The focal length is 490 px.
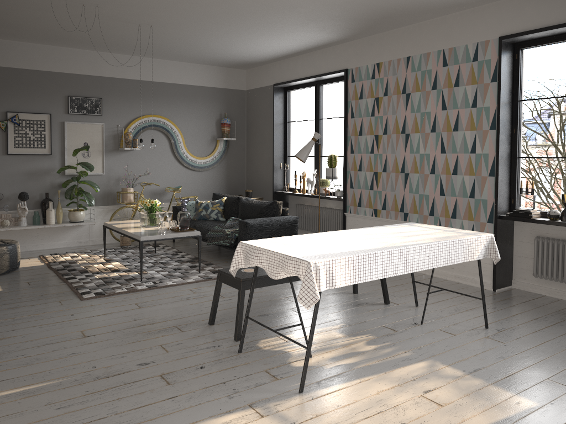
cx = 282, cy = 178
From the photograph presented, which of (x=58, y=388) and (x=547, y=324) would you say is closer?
(x=58, y=388)

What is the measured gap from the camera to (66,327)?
12.9 ft

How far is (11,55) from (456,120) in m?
6.03

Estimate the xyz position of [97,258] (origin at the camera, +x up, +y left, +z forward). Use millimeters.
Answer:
(-1058, 2457, 6460)

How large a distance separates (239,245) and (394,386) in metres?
1.34

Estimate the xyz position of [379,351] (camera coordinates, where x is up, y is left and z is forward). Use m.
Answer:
(-1.23, -0.69, 3.49)

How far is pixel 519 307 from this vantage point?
455 cm

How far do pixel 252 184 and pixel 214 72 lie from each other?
213cm

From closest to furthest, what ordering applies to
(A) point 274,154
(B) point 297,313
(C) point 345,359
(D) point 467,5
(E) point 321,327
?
(C) point 345,359, (E) point 321,327, (B) point 297,313, (D) point 467,5, (A) point 274,154

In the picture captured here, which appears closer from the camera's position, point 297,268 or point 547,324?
point 297,268

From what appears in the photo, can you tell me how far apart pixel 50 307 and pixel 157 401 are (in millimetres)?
2191

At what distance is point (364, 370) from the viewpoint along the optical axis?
3.18m

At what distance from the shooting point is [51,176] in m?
7.25

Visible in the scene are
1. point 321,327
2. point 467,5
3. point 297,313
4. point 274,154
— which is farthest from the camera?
point 274,154

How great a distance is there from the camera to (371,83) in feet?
21.3

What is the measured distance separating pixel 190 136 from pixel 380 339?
5678 millimetres

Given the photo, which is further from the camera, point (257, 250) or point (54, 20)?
point (54, 20)

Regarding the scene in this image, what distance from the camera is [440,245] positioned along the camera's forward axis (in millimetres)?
3492

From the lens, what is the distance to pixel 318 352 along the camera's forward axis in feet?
11.4

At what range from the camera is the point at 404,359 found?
337 centimetres

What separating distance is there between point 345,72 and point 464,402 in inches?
194

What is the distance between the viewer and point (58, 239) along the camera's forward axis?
24.1ft

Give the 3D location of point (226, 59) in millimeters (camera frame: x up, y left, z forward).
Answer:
(1984, 946, 8162)
